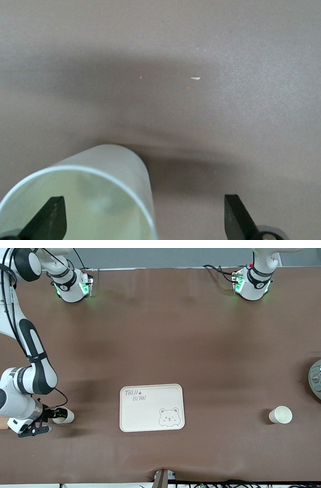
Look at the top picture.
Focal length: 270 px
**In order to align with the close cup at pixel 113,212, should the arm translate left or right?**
Left, I think.

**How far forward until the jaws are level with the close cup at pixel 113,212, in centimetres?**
Still 3 cm.

